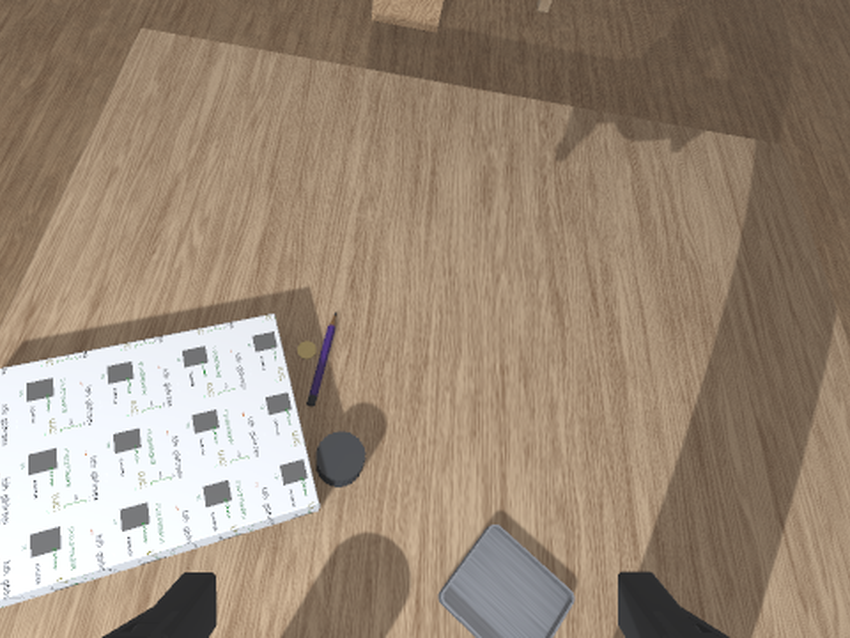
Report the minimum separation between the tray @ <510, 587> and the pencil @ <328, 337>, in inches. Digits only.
8
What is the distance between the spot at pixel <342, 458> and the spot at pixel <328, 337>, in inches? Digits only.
5
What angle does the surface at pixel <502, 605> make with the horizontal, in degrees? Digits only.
0
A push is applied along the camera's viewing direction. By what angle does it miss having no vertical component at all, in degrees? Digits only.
61
